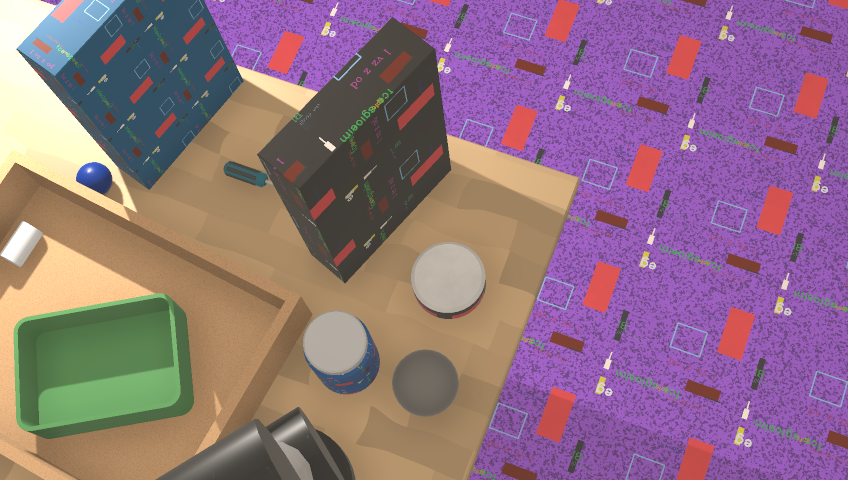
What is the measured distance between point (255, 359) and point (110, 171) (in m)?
0.345

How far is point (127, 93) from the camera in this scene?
118.2 cm

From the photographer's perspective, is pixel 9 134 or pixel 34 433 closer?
pixel 34 433

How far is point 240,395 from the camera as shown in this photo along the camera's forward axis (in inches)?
46.02

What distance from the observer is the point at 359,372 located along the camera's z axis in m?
1.163

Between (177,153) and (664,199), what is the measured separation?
3.611ft

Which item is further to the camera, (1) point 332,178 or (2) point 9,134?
(2) point 9,134

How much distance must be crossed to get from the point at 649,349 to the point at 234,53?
105.6 centimetres

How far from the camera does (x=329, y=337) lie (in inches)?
45.27

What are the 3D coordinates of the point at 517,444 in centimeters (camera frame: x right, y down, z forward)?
(17.1, 37.4, 199.1)

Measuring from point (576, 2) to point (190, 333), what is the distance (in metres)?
1.325

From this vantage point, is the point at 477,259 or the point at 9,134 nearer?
the point at 477,259

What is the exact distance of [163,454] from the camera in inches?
48.30

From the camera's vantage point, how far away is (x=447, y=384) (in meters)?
1.169

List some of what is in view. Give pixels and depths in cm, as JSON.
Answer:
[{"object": "bin", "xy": [102, 366], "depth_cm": 126.4}, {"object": "box", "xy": [363, 150], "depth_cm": 106.4}]

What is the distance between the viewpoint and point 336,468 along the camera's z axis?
1126mm

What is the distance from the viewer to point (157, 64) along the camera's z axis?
1.198 meters

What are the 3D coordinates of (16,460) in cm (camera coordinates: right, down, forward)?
(-43.6, 23.6, 116.4)
